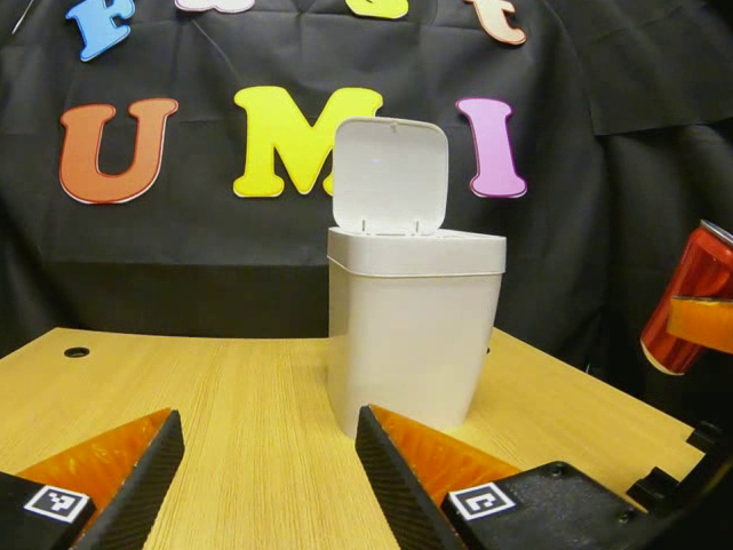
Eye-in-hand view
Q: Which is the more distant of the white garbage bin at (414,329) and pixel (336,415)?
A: Pixel (336,415).
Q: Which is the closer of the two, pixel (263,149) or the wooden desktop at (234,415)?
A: The wooden desktop at (234,415).
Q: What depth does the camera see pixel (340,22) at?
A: 725 mm.
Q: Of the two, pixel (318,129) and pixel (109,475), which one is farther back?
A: Pixel (318,129).
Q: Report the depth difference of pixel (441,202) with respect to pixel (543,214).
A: -345 mm.
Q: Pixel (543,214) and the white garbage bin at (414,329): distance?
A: 715 mm.
